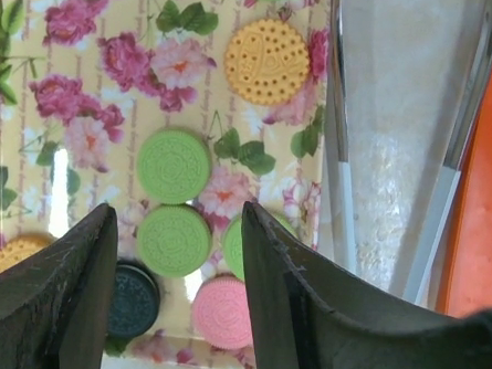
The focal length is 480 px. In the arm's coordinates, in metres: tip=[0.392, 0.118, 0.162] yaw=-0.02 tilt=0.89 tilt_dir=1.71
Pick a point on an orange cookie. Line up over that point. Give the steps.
Orange cookie: at (269, 53)
Where the gripper would land: (229, 182)
Offset right in the picture ≈ 0.025 m
Offset up in the picture ≈ 0.074 m
Picture right, in the arm's axes = (cos(yaw), sin(yaw)) = (cos(-0.02), sin(-0.02)) = (1.000, -0.020)
Picture up, in the arm's axes = (-sin(yaw), cos(yaw)) = (0.020, 1.000)
Move = offset right · picture right + offset up · picture up = 0.025 · (1.000, -0.020) + 0.074 · (0.020, 1.000) = (0.026, 0.073) m
Goal = tip + move = (0.392, 0.118) + (0.026, 0.073) = (0.418, 0.191) m
Length of the move = √(0.026² + 0.073²) = 0.077 m
Lined up before moving (within 0.02 m)? 0.077 ≥ 0.02, so no
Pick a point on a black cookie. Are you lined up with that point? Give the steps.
Black cookie: at (132, 315)
Where the gripper would land: (229, 182)
Offset right in the picture ≈ -0.057 m
Offset up in the picture ≈ -0.082 m
Picture right, in the arm's axes = (cos(yaw), sin(yaw)) = (cos(-0.02), sin(-0.02)) = (1.000, -0.020)
Picture up, in the arm's axes = (-sin(yaw), cos(yaw)) = (0.020, 1.000)
Move = offset right · picture right + offset up · picture up = -0.057 · (1.000, -0.020) + (-0.082) · (0.020, 1.000) = (-0.059, -0.081) m
Goal = tip + move = (0.392, 0.118) + (-0.059, -0.081) = (0.333, 0.037) m
Length of the move = √((-0.059)² + (-0.081)²) = 0.100 m
Lined up (within 0.02 m)? 0.100 ≥ 0.02, so no
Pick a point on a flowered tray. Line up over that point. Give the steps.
Flowered tray: at (103, 39)
Where the gripper would land: (229, 182)
Offset right in the picture ≈ -0.077 m
Offset up in the picture ≈ 0.087 m
Picture right, in the arm's axes = (cos(yaw), sin(yaw)) = (cos(-0.02), sin(-0.02)) = (1.000, -0.020)
Picture up, in the arm's axes = (-sin(yaw), cos(yaw)) = (0.020, 1.000)
Move = offset right · picture right + offset up · picture up = -0.077 · (1.000, -0.020) + 0.087 · (0.020, 1.000) = (-0.075, 0.089) m
Goal = tip + move = (0.392, 0.118) + (-0.075, 0.089) = (0.317, 0.207) m
Length of the move = √((-0.075)² + 0.089²) = 0.116 m
Lined up before moving (within 0.02 m)? 0.116 ≥ 0.02, so no
